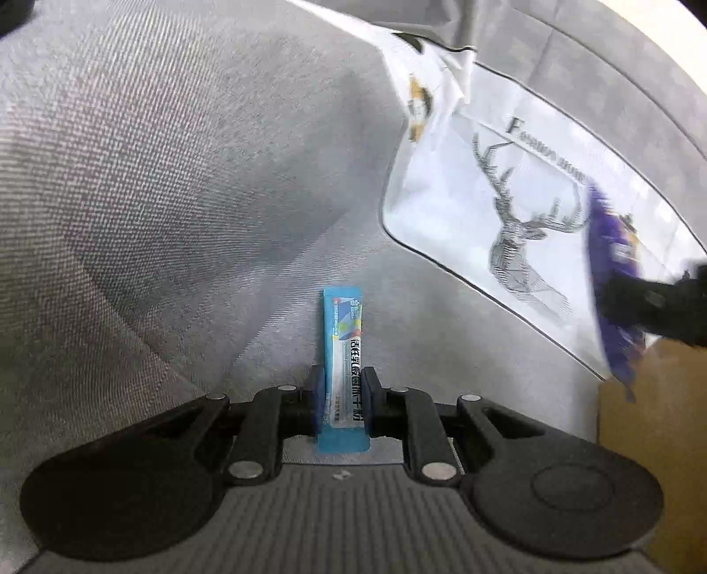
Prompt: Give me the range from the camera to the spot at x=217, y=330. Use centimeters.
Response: I'd estimate 14.2 cm.

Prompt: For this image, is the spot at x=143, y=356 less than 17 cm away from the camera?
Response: Yes

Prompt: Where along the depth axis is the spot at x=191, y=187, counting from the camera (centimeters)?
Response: 8.1 cm or so.

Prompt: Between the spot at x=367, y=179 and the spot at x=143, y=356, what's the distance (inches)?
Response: About 7.0 in, straight-line.

